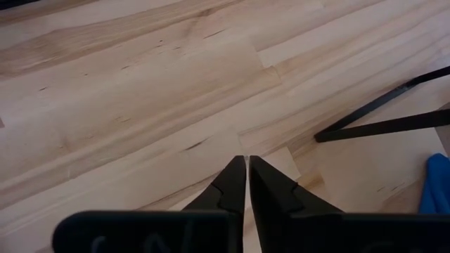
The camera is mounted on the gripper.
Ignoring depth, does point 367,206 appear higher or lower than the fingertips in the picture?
lower
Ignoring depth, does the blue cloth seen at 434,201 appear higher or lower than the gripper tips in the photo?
lower
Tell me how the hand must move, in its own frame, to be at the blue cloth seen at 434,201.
0.275 m to the right, 0.143 m down, 0.161 m forward
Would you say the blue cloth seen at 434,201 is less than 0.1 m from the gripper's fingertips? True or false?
false
